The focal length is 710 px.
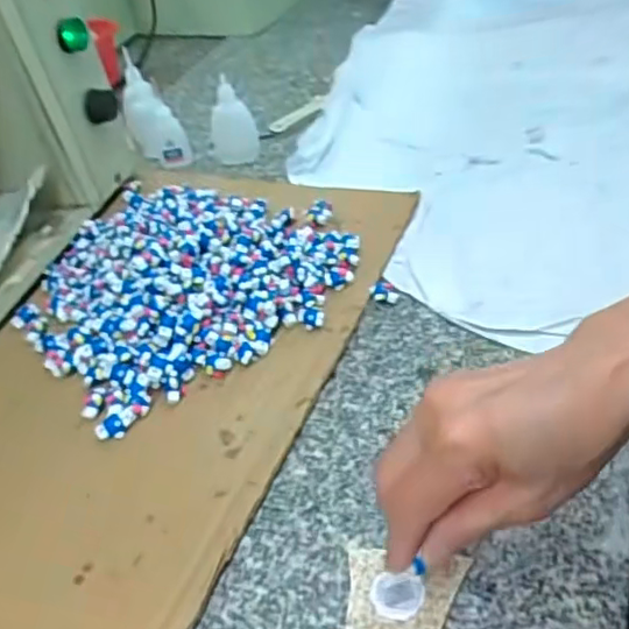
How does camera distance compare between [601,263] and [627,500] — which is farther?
[601,263]

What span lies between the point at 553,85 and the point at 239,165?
1.101 feet

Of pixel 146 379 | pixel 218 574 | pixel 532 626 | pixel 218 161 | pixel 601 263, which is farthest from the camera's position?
pixel 218 161

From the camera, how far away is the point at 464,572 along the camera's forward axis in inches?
14.25

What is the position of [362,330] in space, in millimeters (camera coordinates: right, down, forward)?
(35, 12, 516)

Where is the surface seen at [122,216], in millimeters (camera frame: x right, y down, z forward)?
(-172, -89, 633)

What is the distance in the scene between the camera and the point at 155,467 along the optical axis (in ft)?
1.420

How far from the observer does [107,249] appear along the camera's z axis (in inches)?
23.20

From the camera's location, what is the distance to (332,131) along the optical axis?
2.381 ft

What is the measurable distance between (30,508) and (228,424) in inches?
5.14

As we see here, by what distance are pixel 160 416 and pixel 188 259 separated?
0.124m

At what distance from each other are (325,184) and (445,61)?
26.8 cm

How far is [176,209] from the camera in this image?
0.591 meters

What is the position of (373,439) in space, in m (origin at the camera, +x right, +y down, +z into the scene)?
(0.037, 0.078, 0.438)

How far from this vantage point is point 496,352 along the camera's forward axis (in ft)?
1.575

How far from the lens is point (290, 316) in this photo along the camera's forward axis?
0.516 meters

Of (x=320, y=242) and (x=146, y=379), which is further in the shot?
(x=320, y=242)

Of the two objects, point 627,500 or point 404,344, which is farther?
point 404,344

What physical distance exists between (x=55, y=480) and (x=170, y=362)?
4.11 inches

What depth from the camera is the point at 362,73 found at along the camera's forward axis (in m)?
0.814

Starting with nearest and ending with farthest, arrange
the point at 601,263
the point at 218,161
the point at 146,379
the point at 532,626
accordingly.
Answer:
1. the point at 532,626
2. the point at 146,379
3. the point at 601,263
4. the point at 218,161

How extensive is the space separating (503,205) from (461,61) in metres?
0.286

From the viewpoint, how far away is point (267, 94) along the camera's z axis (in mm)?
877
